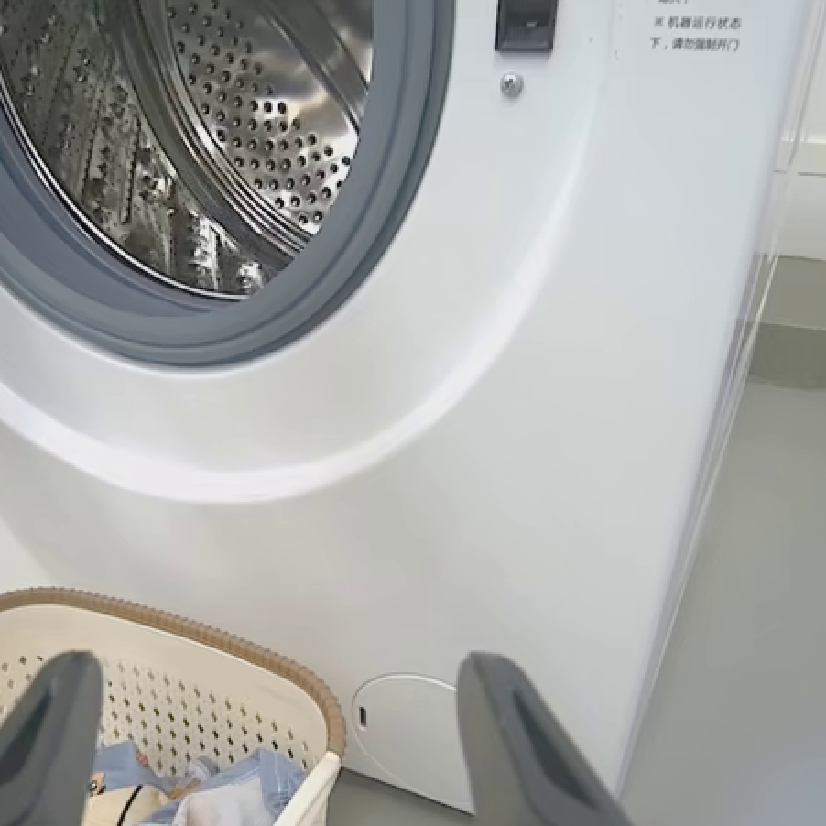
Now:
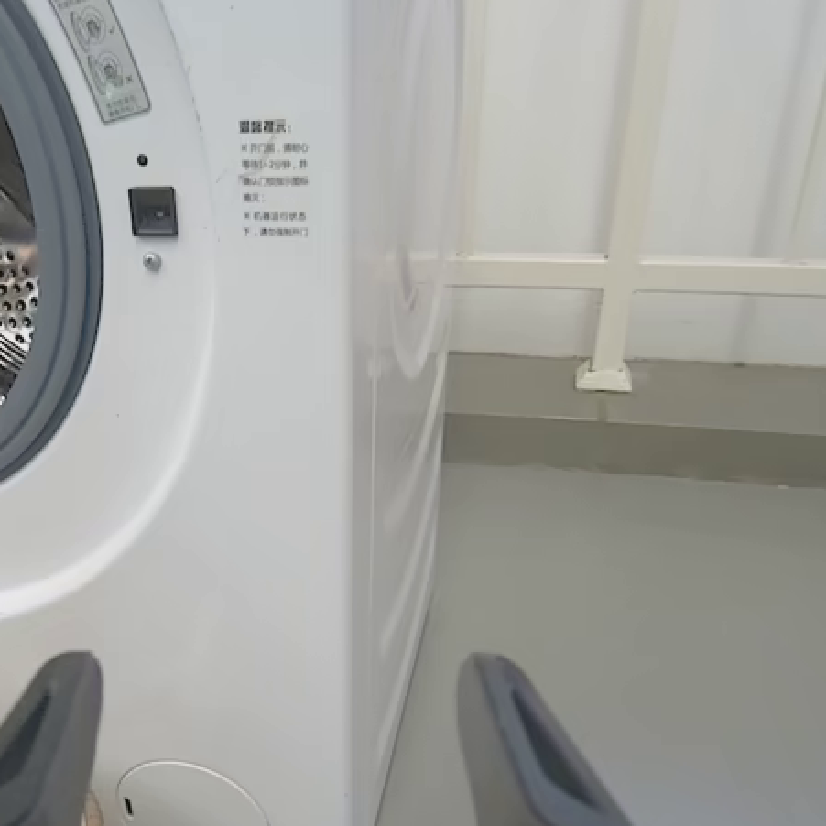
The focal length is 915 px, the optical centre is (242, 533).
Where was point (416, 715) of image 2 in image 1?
[682, 657]
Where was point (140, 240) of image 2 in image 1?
[501, 57]
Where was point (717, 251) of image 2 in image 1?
out of view
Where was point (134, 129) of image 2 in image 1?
out of view
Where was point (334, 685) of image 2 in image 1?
[645, 616]
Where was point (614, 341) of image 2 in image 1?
out of view
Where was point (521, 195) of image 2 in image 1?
out of view
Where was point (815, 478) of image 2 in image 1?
out of view
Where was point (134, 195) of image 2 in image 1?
out of view
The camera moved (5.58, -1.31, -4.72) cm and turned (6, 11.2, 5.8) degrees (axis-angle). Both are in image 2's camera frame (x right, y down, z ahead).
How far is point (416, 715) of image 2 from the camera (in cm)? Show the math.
Same point in image 1: (682, 657)
Lens distortion: small
Without the rotation = (682, 657) rotated by (-6, -11.2, -5.8) degrees = (498, 710)
Parallax in x = 498 − 416 = 82 px
Pixels from centre = 498 − 242 = 256 px
Depth = (focal length × move right − pixels from centre × move ahead) ÷ parallax = (915 × 5.58 − 256 × (-4.72)) ÷ 82 = (5105.7 − (-1208.32)) ÷ 82 = 6314.02 ÷ 82 = 77.0 cm
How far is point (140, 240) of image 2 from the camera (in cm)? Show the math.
Same point in image 1: (501, 57)
Lens distortion: small
Without the rotation = (501, 57) rotated by (-6, -11.2, -5.8) degrees = (268, 172)
Parallax in x = 268 − 140 = 128 px
Pixels from centre = 268 − 242 = 26 px
Depth = (focal length × move right − pixels from centre × move ahead) ÷ parallax = (915 × 5.58 − 26 × (-4.72)) ÷ 128 = (5105.7 − (-122.72)) ÷ 128 = 5228.42 ÷ 128 = 40.8 cm
